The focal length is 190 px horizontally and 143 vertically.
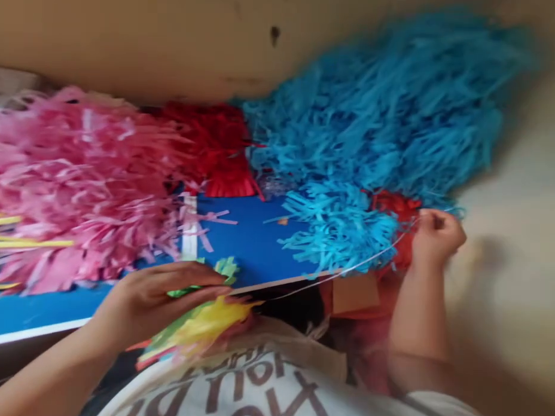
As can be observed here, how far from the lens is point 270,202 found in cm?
44.1

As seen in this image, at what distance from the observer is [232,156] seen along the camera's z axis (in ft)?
1.422

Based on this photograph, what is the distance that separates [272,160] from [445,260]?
422mm

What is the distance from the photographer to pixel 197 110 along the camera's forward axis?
1.658ft

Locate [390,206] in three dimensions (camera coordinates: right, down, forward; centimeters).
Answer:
(29.0, -0.4, 44.0)

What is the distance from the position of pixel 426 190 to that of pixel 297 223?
32.8cm

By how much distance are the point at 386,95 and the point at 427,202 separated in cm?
32.9

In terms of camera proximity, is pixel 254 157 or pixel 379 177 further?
pixel 254 157

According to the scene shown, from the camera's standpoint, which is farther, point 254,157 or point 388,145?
point 254,157

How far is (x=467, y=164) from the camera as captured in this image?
0.322 meters

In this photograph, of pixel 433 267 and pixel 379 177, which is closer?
pixel 433 267

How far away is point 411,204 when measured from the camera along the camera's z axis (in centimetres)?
42.3

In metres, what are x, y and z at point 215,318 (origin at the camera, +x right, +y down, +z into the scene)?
(-0.089, 0.218, 0.303)

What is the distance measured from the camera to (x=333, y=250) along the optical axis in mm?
384

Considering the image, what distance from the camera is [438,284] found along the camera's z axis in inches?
10.35

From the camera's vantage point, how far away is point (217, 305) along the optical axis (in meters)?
0.317

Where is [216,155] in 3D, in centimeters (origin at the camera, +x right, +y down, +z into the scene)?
(-12.2, -14.6, 42.5)

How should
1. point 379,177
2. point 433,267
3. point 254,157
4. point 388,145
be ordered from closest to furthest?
point 433,267
point 388,145
point 379,177
point 254,157

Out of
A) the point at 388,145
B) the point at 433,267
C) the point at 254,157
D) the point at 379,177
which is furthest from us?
the point at 254,157

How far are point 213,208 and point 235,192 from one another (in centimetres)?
6.5

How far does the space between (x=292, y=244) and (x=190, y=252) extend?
0.610ft

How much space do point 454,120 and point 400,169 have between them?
140 mm

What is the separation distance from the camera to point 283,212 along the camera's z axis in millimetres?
434
